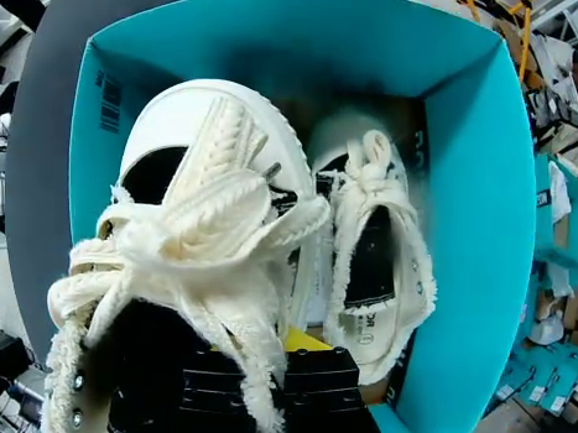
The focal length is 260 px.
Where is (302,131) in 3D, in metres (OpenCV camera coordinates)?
(0.013, -0.081, 0.241)

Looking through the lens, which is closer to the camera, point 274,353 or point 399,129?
point 274,353

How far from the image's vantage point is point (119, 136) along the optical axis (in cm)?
14.7

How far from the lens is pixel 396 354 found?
21.6cm

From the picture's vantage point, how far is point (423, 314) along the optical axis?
0.185 meters

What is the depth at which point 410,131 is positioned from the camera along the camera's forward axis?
25.2cm

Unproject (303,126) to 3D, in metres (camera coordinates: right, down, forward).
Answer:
(0.015, -0.087, 0.242)

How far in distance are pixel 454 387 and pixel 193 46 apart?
36.3cm

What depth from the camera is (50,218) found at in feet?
0.841

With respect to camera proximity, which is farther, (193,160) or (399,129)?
(399,129)

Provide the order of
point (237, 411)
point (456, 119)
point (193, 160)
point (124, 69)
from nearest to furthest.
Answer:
1. point (237, 411)
2. point (193, 160)
3. point (124, 69)
4. point (456, 119)

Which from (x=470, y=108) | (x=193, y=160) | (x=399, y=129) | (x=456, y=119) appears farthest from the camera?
(x=399, y=129)

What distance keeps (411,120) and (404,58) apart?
97 mm

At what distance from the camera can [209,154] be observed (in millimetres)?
86

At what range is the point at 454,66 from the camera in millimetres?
161

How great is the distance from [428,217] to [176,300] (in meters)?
0.261

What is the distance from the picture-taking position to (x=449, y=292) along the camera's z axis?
21.2 centimetres

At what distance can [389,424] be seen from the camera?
0.756ft

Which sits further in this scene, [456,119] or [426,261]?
[456,119]

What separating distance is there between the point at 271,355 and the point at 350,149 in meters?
0.174

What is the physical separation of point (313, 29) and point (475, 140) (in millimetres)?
162

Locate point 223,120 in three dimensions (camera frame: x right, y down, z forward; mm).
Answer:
(-25, -37, 93)

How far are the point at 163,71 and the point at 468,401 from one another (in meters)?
0.384
